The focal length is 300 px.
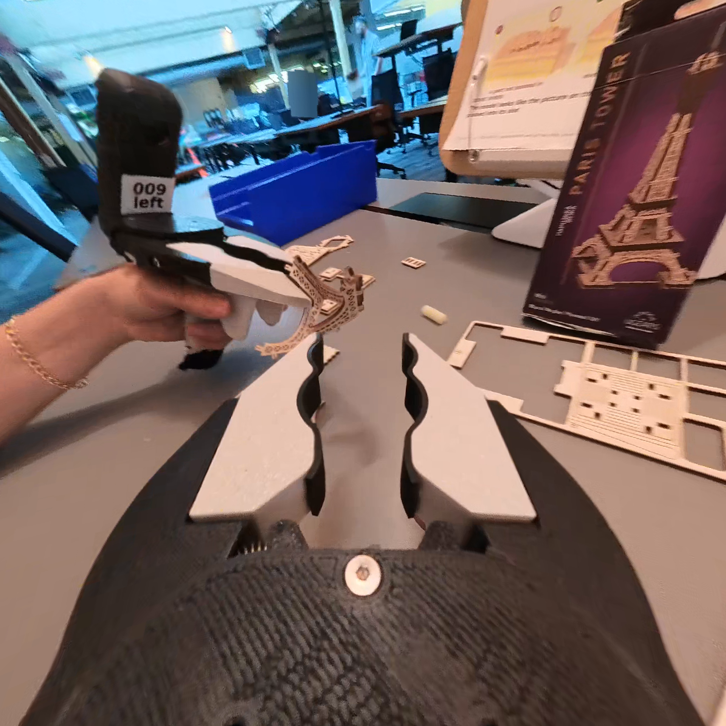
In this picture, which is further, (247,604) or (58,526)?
(58,526)

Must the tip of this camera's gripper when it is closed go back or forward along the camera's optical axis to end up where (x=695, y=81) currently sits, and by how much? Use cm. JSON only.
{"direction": "forward", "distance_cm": 2.1}

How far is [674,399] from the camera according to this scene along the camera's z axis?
0.180 metres

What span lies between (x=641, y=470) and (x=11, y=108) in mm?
5630

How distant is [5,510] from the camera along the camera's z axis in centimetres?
23.3

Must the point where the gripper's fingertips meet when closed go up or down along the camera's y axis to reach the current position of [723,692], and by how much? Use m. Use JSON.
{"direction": "down", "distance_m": 0.126}

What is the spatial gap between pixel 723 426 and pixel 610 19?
0.292 m

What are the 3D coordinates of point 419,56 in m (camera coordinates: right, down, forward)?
(0.776, -4.210, 4.179)

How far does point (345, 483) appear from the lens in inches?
7.48

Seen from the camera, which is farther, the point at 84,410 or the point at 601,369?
the point at 84,410

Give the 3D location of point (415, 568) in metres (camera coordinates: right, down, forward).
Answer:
(0.009, 0.034, 0.051)

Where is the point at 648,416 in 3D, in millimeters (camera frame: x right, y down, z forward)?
(165, 31, 176)

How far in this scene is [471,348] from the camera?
0.817ft

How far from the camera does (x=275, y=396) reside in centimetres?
9.3

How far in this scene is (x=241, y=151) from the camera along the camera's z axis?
14.682ft

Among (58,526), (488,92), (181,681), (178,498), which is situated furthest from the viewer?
(488,92)

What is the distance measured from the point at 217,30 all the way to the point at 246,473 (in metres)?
7.401

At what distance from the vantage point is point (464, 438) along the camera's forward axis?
0.079 meters

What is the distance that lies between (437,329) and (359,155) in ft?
1.521

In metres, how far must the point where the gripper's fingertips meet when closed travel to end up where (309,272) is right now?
0.066

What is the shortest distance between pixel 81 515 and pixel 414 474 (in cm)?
26.8

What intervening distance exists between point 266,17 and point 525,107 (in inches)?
286.43

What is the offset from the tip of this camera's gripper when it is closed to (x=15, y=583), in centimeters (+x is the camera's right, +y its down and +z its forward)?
(-21.4, 15.0, 3.5)

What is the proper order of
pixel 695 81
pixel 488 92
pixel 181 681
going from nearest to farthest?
1. pixel 181 681
2. pixel 695 81
3. pixel 488 92

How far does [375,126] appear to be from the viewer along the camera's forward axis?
315.1 centimetres

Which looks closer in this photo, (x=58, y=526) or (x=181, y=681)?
(x=181, y=681)

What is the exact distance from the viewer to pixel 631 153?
7.77 inches
